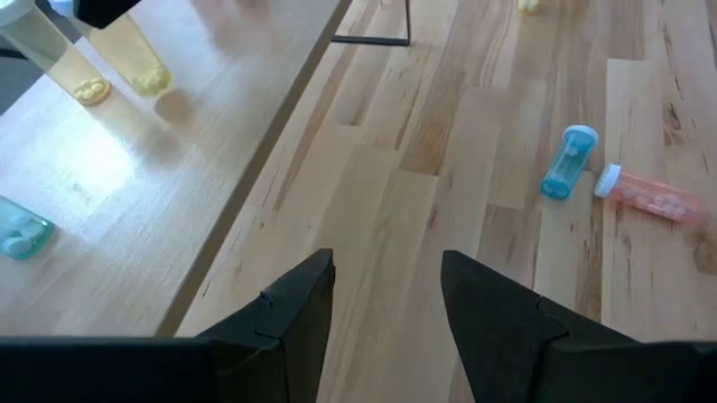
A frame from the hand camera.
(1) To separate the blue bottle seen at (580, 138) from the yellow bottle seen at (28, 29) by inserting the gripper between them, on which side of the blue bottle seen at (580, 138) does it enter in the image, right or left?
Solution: left
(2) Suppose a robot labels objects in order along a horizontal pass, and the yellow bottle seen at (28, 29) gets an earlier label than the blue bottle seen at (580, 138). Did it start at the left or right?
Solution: left
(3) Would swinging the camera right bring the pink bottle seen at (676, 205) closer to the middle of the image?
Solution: yes
